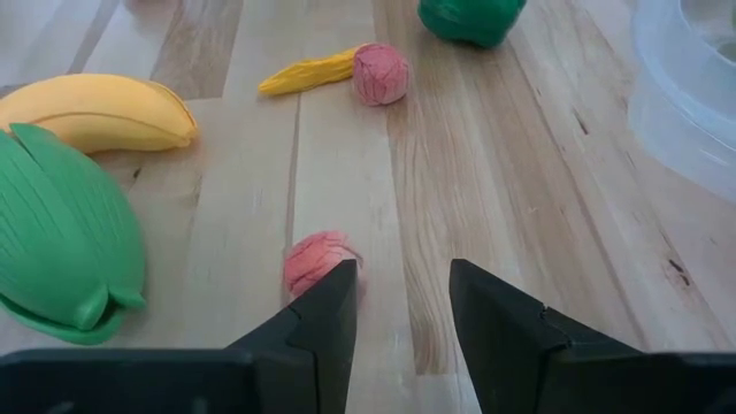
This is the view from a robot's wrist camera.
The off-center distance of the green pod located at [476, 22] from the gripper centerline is 45mm to the right.
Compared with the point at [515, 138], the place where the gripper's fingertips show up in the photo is lower.
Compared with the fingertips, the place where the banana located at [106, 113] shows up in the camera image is higher.
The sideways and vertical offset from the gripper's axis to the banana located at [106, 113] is 126mm to the left and 38mm up.
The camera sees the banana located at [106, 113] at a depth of 162mm.
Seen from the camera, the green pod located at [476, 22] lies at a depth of 194mm.
